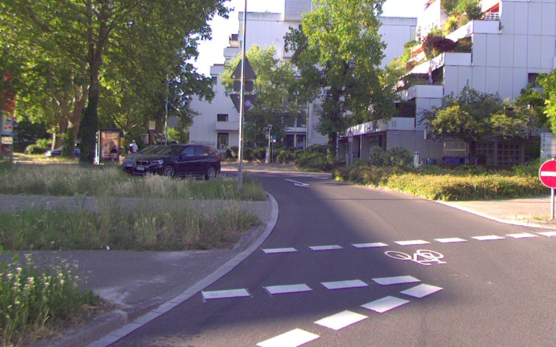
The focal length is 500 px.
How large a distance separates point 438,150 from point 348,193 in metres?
28.2

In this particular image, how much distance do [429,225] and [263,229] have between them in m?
3.16

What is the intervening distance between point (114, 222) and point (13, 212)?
6.02ft

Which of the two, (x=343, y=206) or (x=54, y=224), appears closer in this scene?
(x=54, y=224)

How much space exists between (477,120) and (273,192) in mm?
22558

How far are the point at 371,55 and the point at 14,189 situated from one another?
2837 centimetres

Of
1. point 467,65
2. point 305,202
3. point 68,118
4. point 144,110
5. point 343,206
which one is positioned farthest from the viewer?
point 144,110

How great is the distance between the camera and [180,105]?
61.8 meters

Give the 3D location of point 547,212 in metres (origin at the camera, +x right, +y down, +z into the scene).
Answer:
(6.08, 0.83, 11.17)

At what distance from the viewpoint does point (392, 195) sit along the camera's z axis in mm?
15570

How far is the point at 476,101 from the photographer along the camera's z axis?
38.0 m

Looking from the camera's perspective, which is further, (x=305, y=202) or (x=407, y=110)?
(x=407, y=110)

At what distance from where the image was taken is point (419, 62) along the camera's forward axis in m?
48.8

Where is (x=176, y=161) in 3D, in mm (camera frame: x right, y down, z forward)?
(-4405, -522, 21636)

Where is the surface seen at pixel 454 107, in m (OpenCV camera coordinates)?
(12.24, -4.38, 33.99)

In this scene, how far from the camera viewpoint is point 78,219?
775 cm

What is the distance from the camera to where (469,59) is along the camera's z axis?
41.6m

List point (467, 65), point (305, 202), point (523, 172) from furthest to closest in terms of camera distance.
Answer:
point (467, 65), point (523, 172), point (305, 202)

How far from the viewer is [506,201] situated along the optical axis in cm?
1412

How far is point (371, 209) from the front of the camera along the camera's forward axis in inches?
470

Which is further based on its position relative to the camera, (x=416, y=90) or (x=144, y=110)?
(x=144, y=110)

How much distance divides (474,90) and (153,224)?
39701mm

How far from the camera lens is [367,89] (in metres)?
38.6
